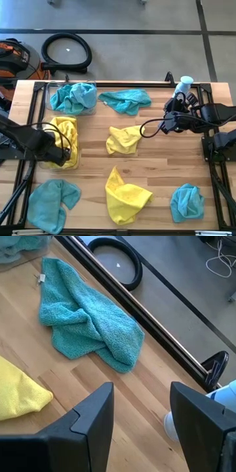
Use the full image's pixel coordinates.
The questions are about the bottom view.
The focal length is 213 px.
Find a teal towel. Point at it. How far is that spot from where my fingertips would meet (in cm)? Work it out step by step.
Where the fingertips would meet: pixel (145, 390), depth ≈ 10.9 cm
Teal towel: pixel (88, 318), depth ≈ 36.6 cm
Forward = object depth - fingertip depth = 36.6 - 10.9 = 25.7 cm
Right of the fingertips ≈ -7.3 cm
Down from the fingertips ≈ -7.9 cm
Total distance = sqrt(forward^2 + right^2 + down^2) = sqrt(25.7^2 + (-7.3)^2 + (-7.9)^2) = 27.9 cm
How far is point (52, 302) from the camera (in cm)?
40.1
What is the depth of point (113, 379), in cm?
37.9
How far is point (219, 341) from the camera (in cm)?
183.0
